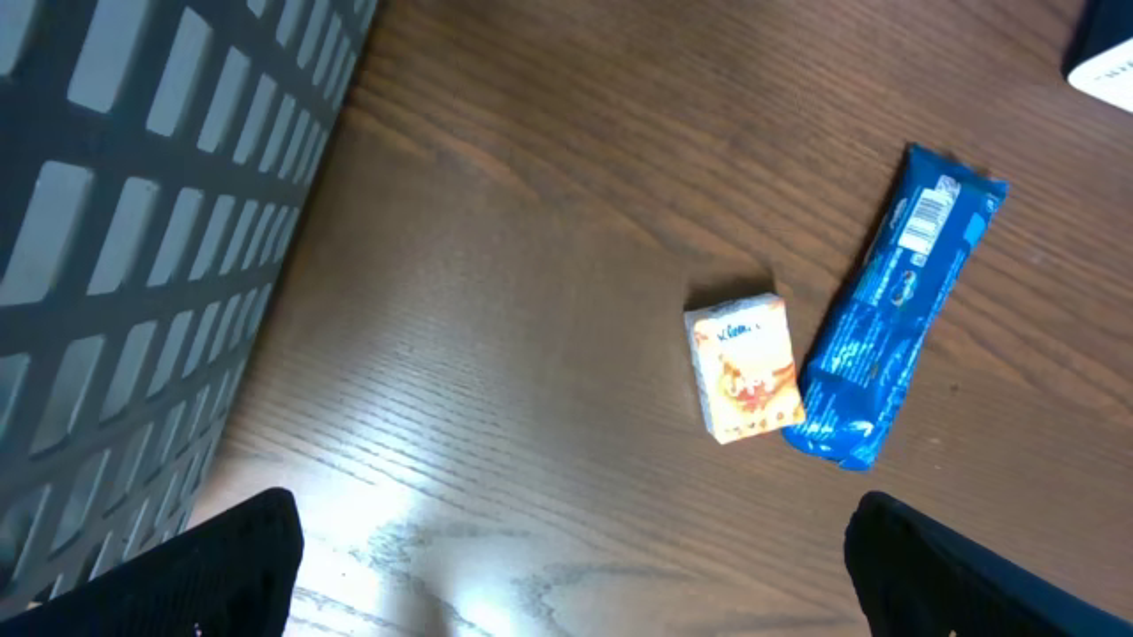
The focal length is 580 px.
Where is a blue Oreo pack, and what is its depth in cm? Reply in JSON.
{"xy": [946, 204], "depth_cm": 31.9}
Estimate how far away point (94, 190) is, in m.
0.11
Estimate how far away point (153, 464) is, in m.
0.19
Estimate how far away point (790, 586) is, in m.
0.37
